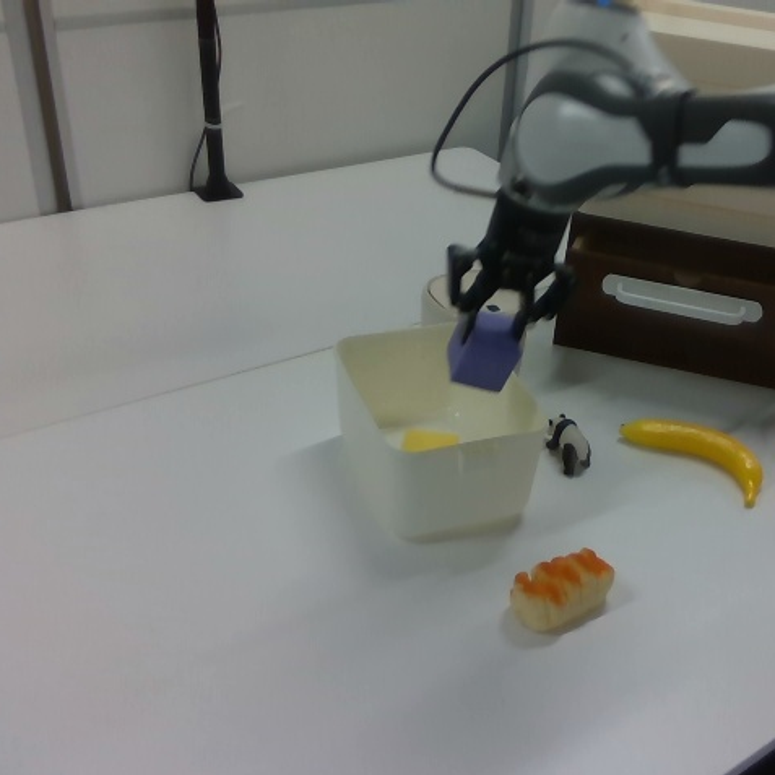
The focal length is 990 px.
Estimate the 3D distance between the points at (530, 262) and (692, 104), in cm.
32.0
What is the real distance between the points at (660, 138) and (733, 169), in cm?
6.0
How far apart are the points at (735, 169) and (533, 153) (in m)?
0.165
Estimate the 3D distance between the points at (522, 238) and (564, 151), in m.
0.192
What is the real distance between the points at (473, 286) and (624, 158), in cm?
31.4
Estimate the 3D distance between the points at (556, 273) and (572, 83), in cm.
27.7
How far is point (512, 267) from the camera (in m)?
0.992
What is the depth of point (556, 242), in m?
0.964
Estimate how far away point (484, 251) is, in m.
0.977
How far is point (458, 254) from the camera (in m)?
0.977
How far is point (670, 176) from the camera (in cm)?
72.0
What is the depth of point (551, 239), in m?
0.955
